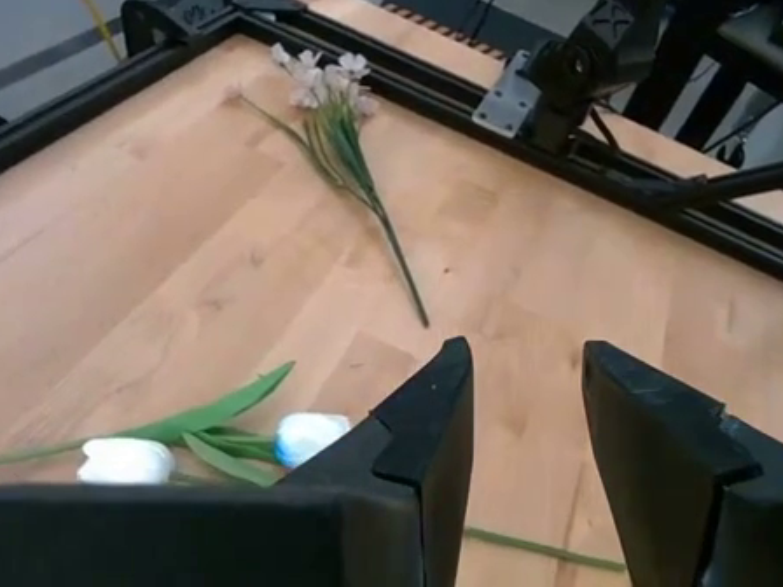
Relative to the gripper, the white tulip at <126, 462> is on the left.
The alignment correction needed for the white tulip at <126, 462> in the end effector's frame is 8 inches to the left and 6 inches down.
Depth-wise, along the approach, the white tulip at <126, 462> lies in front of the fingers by 6 inches.
